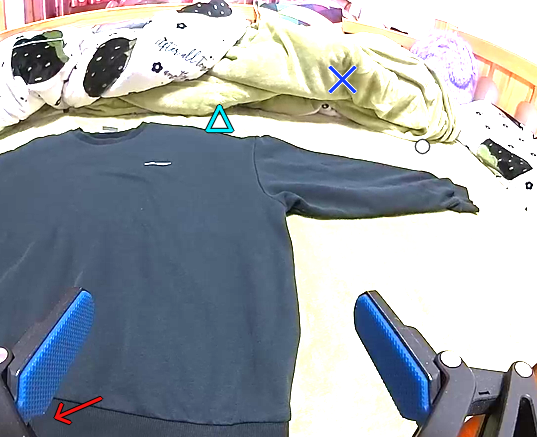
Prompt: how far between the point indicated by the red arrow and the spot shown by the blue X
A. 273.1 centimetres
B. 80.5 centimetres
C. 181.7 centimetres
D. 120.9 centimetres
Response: B. 80.5 centimetres

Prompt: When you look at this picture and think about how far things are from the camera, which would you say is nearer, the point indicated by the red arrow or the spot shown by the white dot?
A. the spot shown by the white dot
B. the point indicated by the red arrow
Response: B. the point indicated by the red arrow

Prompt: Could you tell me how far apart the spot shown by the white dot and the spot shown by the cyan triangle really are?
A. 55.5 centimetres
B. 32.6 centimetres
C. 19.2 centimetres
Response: A. 55.5 centimetres

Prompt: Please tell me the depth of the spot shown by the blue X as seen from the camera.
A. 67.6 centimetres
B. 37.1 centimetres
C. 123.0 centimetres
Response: A. 67.6 centimetres

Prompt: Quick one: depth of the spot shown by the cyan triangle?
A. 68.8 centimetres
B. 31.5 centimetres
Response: A. 68.8 centimetres

